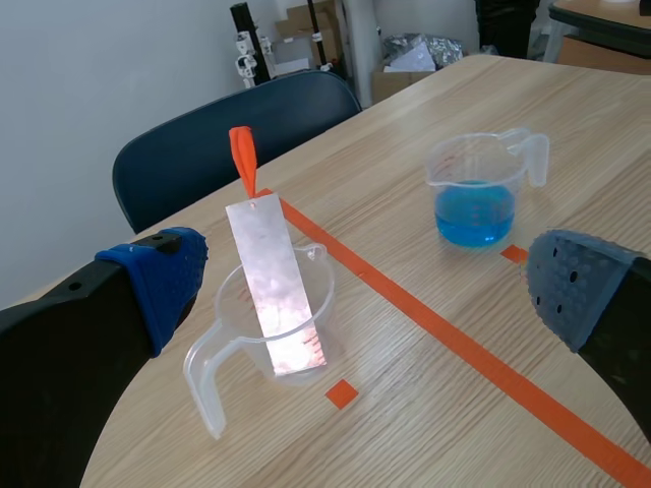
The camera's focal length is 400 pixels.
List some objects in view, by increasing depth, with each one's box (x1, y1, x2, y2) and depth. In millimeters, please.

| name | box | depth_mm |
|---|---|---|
| orange tape | [281, 200, 651, 487] | 250 |
| clear plastic measuring cup | [184, 244, 342, 438] | 293 |
| orange tape | [326, 379, 358, 410] | 322 |
| silver metal strip | [226, 194, 326, 376] | 326 |
| orange tape | [500, 245, 528, 264] | 392 |
| clear plastic measuring cup | [426, 128, 549, 247] | 435 |
| dark blue chair | [113, 71, 361, 233] | 641 |
| silver plastic bag | [383, 34, 463, 69] | 2242 |
| cardboard box | [371, 66, 434, 104] | 2256 |
| cardboard box | [276, 13, 331, 39] | 2256 |
| cardboard box | [310, 28, 342, 64] | 2378 |

